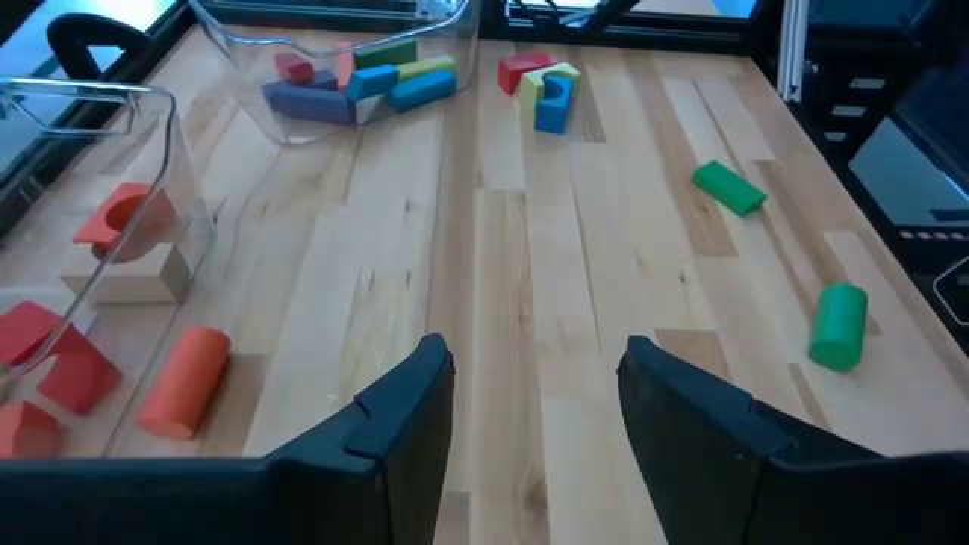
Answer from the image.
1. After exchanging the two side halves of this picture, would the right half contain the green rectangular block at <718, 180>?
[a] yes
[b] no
[b]
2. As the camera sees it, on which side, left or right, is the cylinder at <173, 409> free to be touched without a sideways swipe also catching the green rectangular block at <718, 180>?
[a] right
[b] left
[b]
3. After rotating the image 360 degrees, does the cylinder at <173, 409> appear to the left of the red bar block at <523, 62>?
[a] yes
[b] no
[a]
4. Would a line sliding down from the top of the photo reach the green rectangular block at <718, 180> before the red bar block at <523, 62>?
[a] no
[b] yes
[a]
